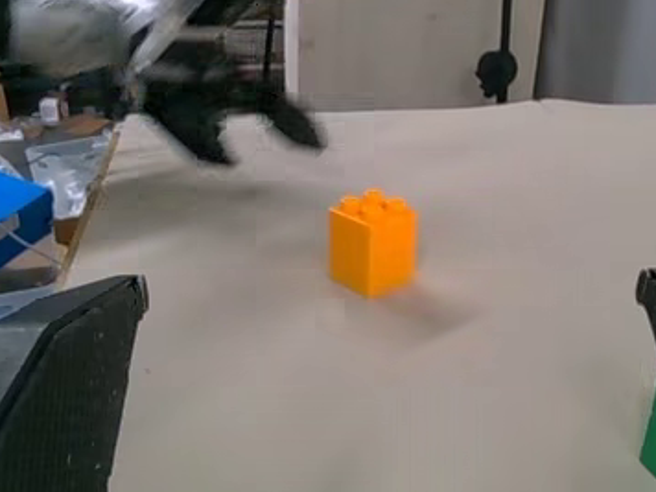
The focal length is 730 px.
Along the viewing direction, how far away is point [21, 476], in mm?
Looks like 67 millimetres.
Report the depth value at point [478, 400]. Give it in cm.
I'd estimate 27.4 centimetres.
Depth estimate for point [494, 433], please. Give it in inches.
That's 10.1 inches.
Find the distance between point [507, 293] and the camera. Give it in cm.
Looks like 35.6 centimetres.
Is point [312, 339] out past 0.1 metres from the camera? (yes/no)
yes
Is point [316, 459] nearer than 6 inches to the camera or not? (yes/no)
no
